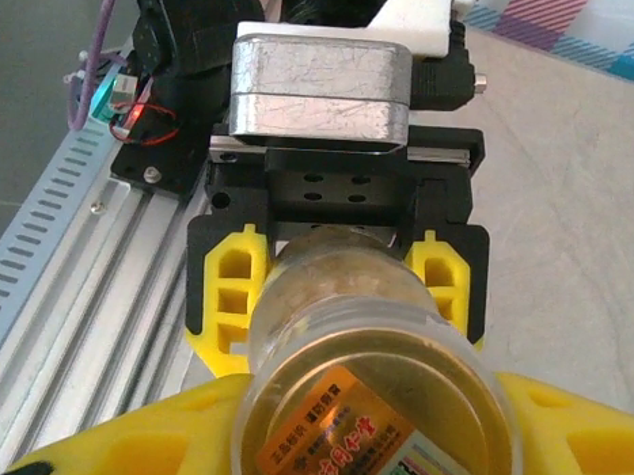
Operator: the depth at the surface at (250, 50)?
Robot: The camera is 11.6 cm from the surface at (250, 50).
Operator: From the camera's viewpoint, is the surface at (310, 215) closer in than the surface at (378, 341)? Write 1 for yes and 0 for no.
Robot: 0
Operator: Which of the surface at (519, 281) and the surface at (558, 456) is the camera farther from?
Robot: My answer is the surface at (519, 281).
